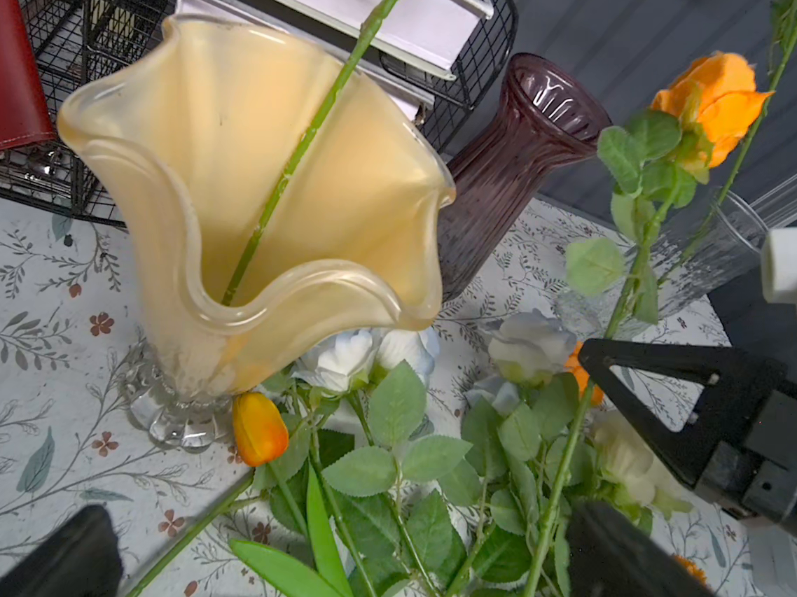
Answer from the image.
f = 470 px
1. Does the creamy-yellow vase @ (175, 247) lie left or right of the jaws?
Left.
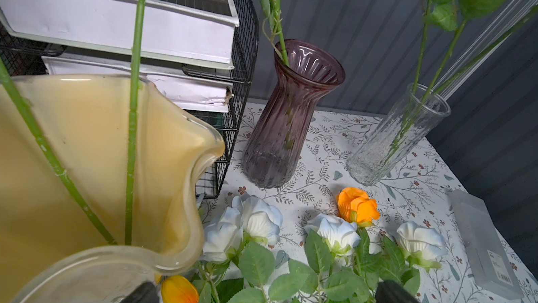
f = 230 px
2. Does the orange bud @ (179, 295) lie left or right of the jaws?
Left.
